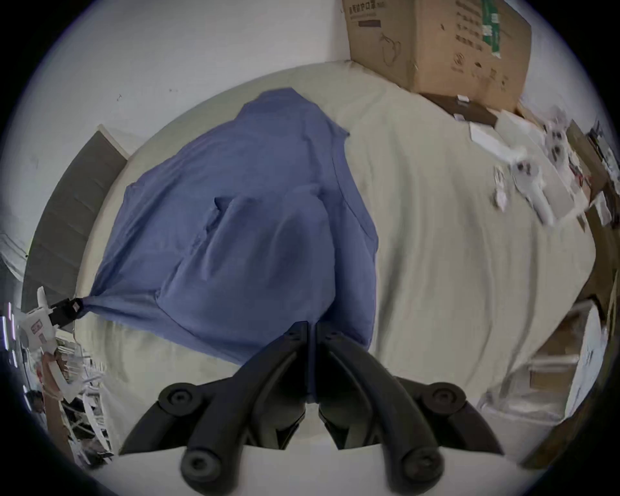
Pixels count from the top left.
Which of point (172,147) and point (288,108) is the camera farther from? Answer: point (172,147)
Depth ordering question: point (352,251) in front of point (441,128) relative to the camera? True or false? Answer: true
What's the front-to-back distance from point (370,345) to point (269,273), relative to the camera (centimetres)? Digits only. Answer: 4.5
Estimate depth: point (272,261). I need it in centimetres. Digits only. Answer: 18.8
